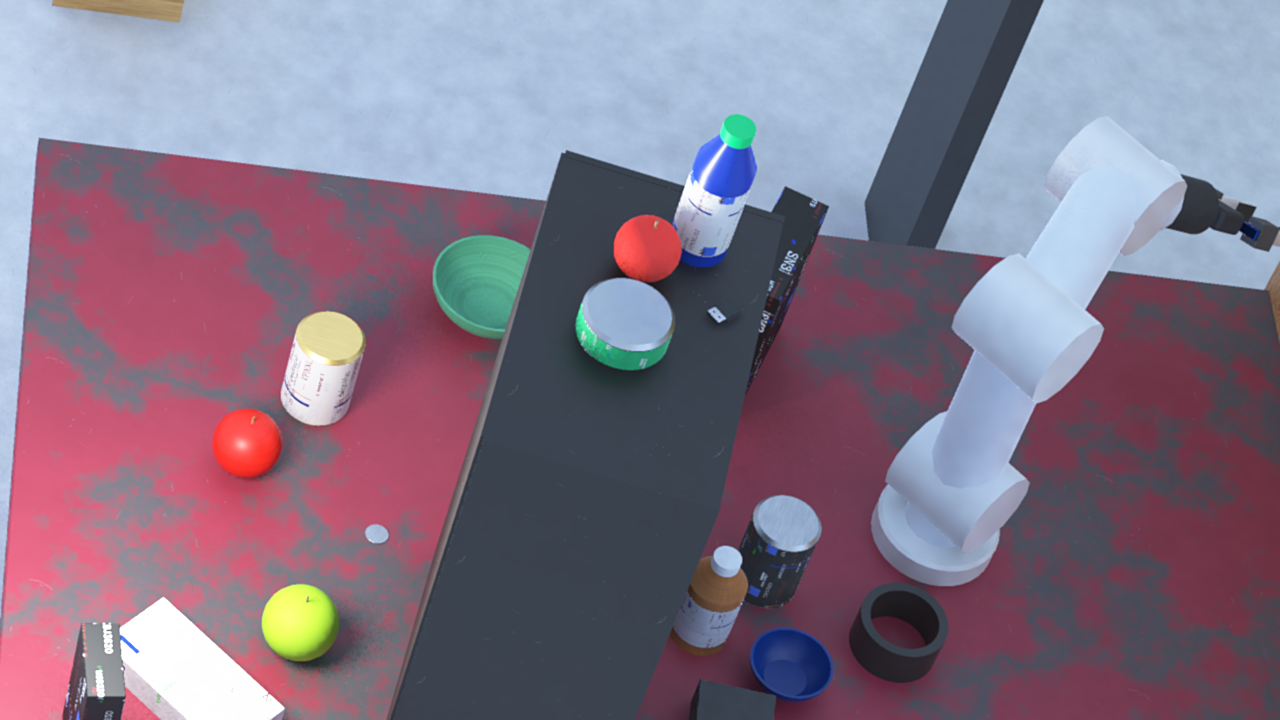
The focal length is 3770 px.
how far away is the bowl @ 480,282 from the camera in this shot
(in cm) No need to be exact.
About 420 cm
how far apart the spot at pixel 936,445 and the bowl @ 480,282
(in cm) No need to be exact.
About 56 cm
In three-dimensional space, how far apart are the coin @ 376,534 and the box @ 96,675? (in cm) No need to be exact.
About 46 cm
How far off is the coin @ 376,534 from whoever took this picture? (in cm) No need to be exact.
About 395 cm
what is distance of the box @ 96,675 to the camera
(in cm) No need to be exact.
About 357 cm
Please tell me the depth of the spot at pixel 740,557 as seen from the camera. (in cm) No need to be exact.
About 387 cm
